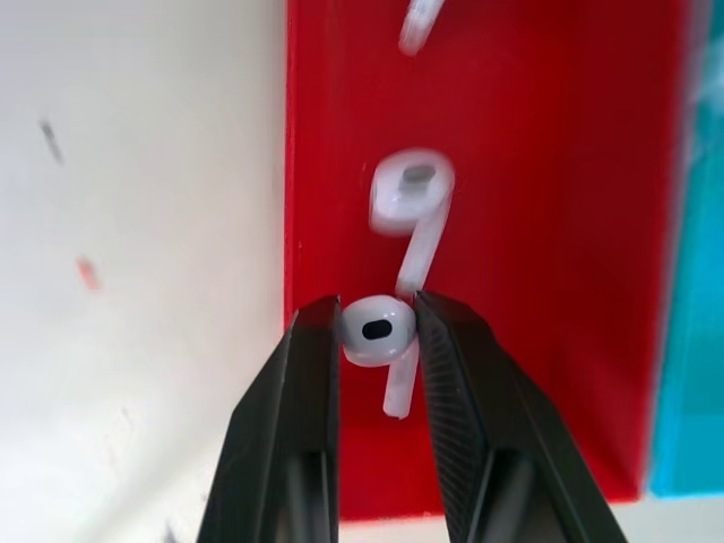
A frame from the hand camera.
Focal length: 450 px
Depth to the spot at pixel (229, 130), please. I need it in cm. 12.0 centimetres from the camera.
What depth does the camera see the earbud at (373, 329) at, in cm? 9.5 centimetres.
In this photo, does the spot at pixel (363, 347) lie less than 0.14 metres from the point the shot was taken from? yes
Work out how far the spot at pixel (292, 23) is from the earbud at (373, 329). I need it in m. I get 0.072 metres.
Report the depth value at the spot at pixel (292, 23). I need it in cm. 10.1 centimetres, roughly.
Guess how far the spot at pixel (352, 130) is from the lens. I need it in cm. The spot at pixel (352, 130) sits about 11.4 centimetres away.
